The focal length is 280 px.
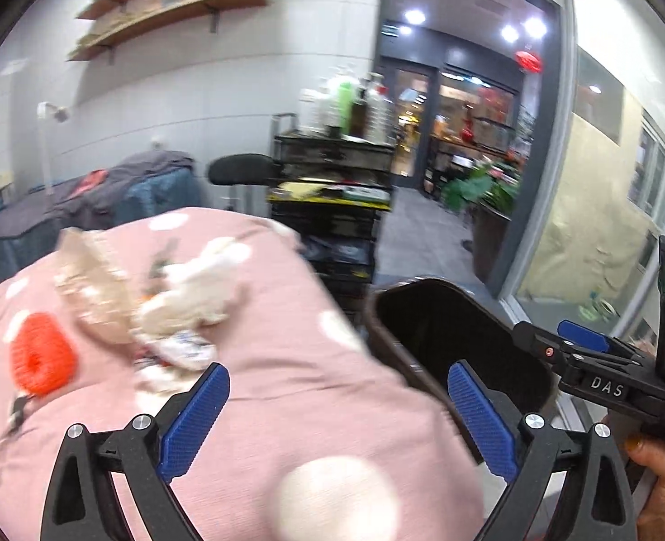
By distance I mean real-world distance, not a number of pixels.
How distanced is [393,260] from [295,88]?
57.87 inches

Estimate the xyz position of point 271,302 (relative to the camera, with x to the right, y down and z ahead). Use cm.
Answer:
(-6.2, 3.2, 27.7)

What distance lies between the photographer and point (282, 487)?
0.12 m

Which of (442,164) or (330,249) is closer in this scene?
(330,249)

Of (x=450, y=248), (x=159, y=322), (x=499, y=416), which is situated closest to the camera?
(x=499, y=416)

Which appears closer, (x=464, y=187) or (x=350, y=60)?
(x=350, y=60)

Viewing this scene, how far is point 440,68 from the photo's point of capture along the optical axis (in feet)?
10.41

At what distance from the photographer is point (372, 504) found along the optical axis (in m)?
0.11

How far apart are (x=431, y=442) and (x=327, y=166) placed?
79.0 centimetres

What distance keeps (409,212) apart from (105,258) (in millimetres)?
3294

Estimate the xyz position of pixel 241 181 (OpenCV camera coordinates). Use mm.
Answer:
(-367, -361, 1039)

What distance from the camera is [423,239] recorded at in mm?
2565

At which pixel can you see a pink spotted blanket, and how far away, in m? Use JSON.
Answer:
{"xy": [302, 380], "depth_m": 0.192}

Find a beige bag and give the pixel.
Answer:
(95,275)

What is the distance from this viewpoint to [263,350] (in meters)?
0.22

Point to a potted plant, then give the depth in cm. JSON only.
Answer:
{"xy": [492, 200], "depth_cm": 190.5}

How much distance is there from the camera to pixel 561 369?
0.11 meters

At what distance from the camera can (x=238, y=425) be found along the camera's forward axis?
15.8cm

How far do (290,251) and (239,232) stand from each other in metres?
0.08

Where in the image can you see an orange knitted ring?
(40, 358)

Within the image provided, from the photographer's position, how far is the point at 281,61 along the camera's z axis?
3.107ft
